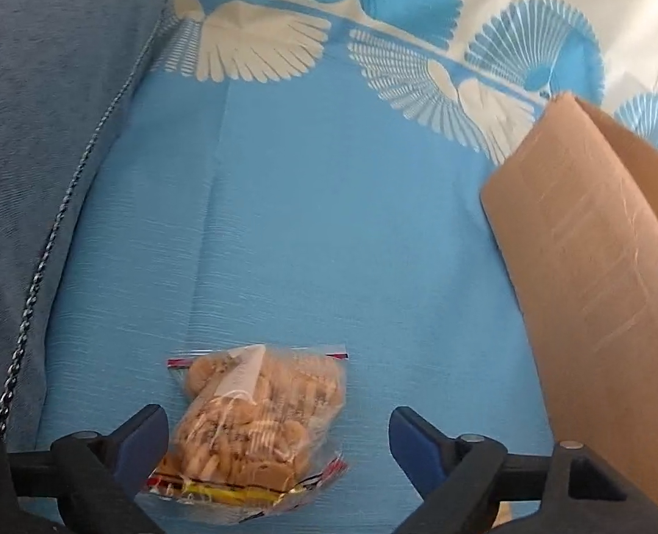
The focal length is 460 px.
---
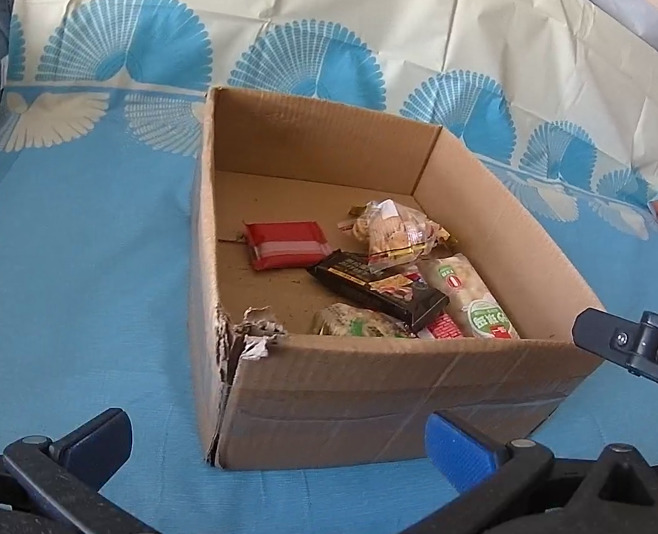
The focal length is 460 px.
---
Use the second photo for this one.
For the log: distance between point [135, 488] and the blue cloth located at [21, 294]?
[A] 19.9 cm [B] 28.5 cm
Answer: [A]
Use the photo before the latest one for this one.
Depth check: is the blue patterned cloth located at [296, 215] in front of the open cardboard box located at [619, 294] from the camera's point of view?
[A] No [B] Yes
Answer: [A]
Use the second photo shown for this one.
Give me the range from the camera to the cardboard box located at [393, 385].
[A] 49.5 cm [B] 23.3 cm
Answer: [B]
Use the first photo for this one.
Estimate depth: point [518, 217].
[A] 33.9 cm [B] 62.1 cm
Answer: [A]
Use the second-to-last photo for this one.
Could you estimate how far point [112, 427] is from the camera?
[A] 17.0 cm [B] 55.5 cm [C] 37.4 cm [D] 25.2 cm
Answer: [A]
